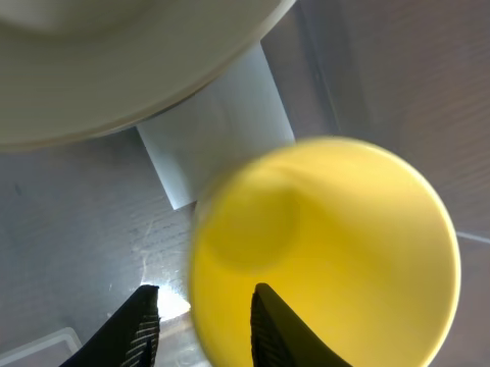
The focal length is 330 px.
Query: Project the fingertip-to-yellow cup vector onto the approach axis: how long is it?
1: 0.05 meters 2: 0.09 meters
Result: 1
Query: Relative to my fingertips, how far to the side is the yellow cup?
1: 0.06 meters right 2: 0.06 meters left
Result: 1
